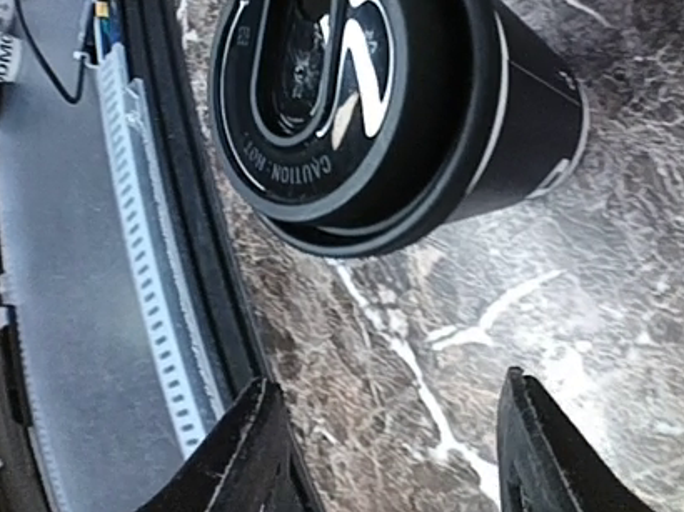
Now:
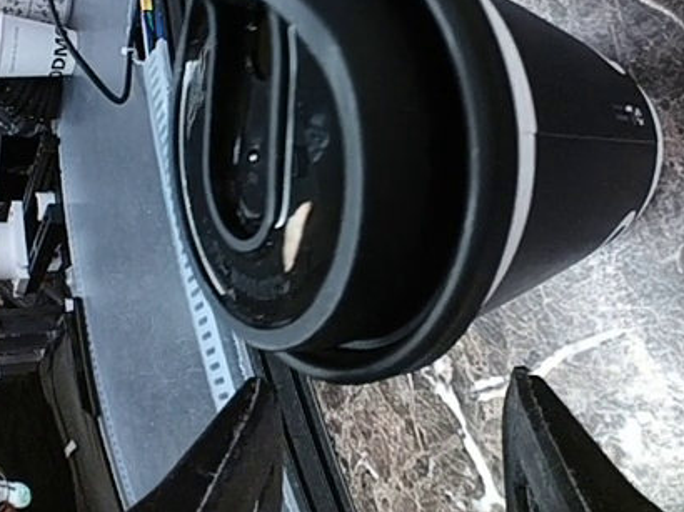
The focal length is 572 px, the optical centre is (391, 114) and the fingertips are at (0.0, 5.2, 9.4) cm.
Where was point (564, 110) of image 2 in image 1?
[525, 55]
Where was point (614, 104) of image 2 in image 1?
[554, 67]
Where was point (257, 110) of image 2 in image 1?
[300, 41]
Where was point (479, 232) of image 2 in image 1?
[476, 123]
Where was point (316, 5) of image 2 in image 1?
out of view
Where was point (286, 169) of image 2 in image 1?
[339, 70]
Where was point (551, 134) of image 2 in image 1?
[517, 65]
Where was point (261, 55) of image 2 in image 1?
[306, 2]
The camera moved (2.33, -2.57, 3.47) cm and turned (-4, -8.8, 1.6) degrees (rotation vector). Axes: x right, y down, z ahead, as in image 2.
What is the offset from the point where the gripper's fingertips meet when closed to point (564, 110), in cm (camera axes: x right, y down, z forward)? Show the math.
In image 1: (525, 55)
Lens distortion: small
With the camera's turn undone = (525, 55) rotated by (4, 8.8, -1.6) degrees = (621, 5)
Disparity in y = 5 - 110 = -105 px
Pixels from centre = 5 - 114 = -109 px
Depth = (focal length × move down - pixels from centre × move ahead) / disparity = (572 × (-2.57) - (-109) × 3.47) / (-105) = (-1470.04 - (-378.23)) / (-105) = -1091.81 / (-105) = 10.4 cm
Right of the camera = (x - centre x) × depth / focal length = (564 - 391) × 10.4 / 572 = 3.1 cm
Down from the camera = (y - centre y) × depth / focal length = (110 - 114) × 10.4 / 572 = -0.1 cm
Offset = (right, down, depth) - fingertips = (3.1, -0.1, 10.4) - (0.0, 5.2, 9.4) = (3.1, -5.3, 1.0) cm
Would the fingertips close on that exact spot? no
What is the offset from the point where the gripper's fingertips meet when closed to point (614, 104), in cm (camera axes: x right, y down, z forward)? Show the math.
In image 1: (554, 67)
Lens distortion: small
With the camera's turn undone = (554, 67) rotated by (4, 8.8, -1.6) degrees = (654, 16)
Disparity in y = 16 - 104 = -88 px
Pixels from centre = 16 - 114 = -98 px
Depth = (focal length × move down - pixels from centre × move ahead) / disparity = (572 × (-2.57) - (-98) × 3.47) / (-88) = (-1470.04 - (-340.06)) / (-88) = -1129.98 / (-88) = 12.8 cm
Right of the camera ≈ 5.3 cm
Down from the camera ≈ -0.2 cm
Offset = (right, down, depth) - fingertips = (5.3, -0.2, 12.8) - (0.0, 5.2, 9.4) = (5.3, -5.4, 3.4) cm
Would the fingertips close on that exact spot? no
